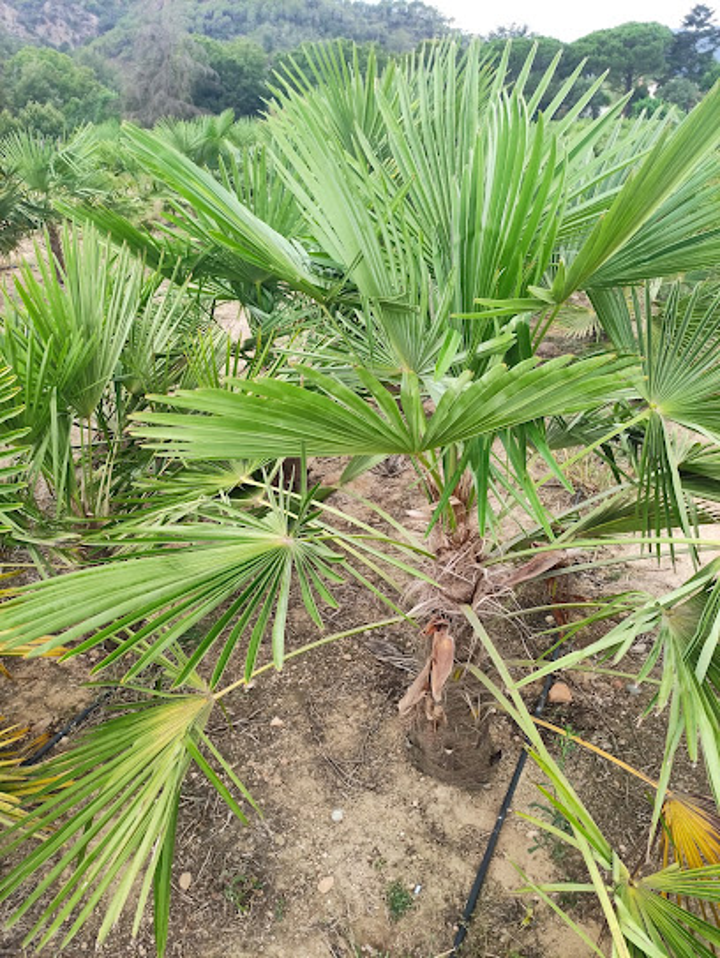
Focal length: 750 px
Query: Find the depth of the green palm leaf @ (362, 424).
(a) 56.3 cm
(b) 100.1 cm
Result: (b)
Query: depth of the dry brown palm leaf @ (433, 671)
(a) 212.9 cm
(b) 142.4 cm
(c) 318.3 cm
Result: (b)
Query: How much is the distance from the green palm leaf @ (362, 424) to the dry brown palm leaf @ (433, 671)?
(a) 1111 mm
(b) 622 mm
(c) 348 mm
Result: (b)
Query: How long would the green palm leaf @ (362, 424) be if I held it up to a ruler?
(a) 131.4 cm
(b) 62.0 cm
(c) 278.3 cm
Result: (b)
